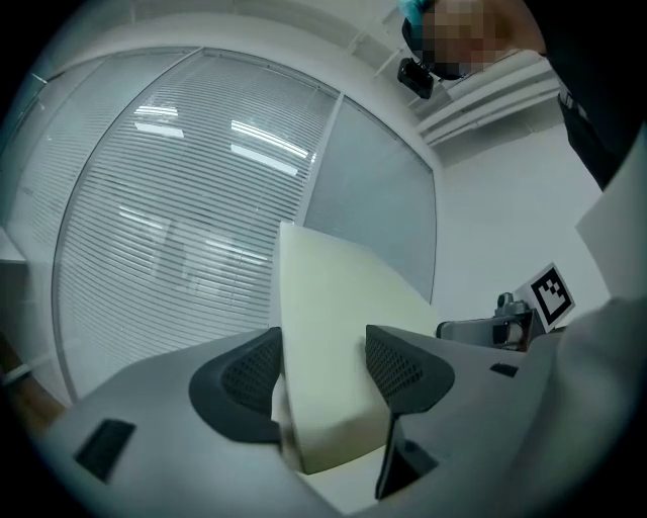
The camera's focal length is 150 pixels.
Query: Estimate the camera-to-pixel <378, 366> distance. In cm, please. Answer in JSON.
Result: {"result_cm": 7.8}
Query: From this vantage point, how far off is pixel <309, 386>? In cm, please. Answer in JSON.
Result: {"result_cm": 6.9}
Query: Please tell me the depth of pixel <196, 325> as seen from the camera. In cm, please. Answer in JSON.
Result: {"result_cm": 40.4}
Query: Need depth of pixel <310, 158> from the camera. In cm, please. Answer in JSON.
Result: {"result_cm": 63.4}
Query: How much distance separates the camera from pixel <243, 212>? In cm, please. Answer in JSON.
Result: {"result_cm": 50.0}
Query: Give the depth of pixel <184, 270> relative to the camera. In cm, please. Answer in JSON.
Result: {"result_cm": 40.1}
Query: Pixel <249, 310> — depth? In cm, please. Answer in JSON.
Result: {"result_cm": 49.2}
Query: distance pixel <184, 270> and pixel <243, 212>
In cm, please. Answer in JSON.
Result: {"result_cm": 28.5}
